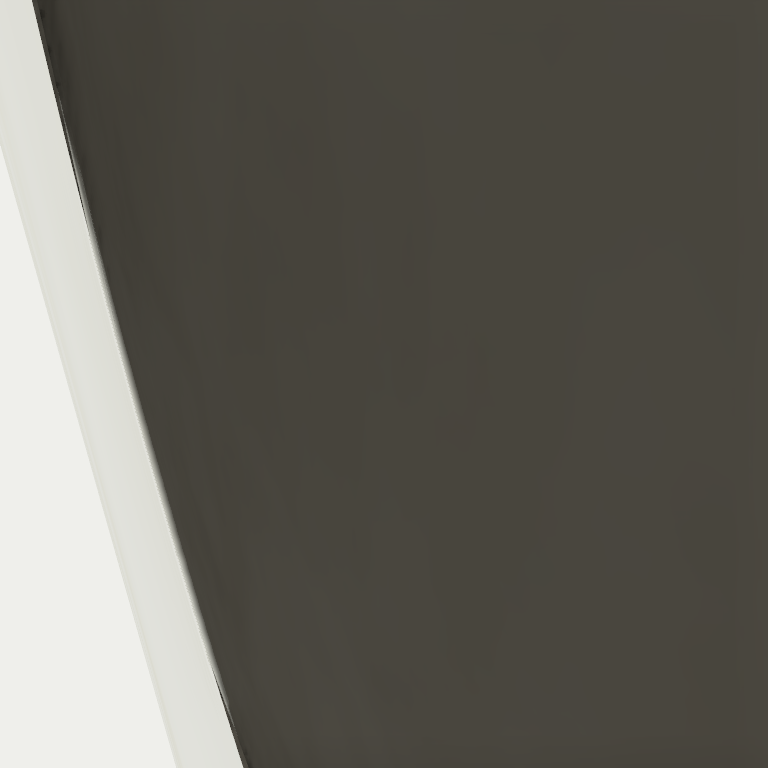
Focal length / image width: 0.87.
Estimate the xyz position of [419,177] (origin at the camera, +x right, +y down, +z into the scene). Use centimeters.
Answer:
(1.2, -7.0, 22.7)

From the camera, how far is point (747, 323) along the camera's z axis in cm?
13.4

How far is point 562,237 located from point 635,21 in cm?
5.1

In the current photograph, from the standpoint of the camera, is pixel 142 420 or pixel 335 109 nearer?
pixel 335 109

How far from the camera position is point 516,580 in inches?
9.33

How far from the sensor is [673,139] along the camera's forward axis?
0.453 feet

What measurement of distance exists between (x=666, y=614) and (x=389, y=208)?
16.3 centimetres

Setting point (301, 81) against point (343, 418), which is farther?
point (343, 418)

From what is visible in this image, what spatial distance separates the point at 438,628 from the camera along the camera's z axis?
30.9 centimetres

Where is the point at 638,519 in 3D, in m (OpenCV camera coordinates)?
(0.066, 0.035, 0.175)

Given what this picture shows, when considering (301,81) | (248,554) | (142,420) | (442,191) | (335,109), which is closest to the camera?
(442,191)

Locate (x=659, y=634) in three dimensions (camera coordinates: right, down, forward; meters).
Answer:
(0.073, 0.067, 0.179)

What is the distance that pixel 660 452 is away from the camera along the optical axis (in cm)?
16.3

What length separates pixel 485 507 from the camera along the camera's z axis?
9.58 inches

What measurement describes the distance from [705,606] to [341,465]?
0.762ft

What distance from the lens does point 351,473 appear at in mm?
360

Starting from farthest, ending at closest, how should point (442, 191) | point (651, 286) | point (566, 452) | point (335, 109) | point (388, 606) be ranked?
point (388, 606) → point (335, 109) → point (442, 191) → point (566, 452) → point (651, 286)

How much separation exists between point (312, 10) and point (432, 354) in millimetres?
145

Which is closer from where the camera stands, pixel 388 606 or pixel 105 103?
pixel 388 606

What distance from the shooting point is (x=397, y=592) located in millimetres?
344

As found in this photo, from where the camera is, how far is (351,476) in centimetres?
36.1

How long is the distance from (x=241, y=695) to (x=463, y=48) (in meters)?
1.097

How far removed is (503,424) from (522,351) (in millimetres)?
30
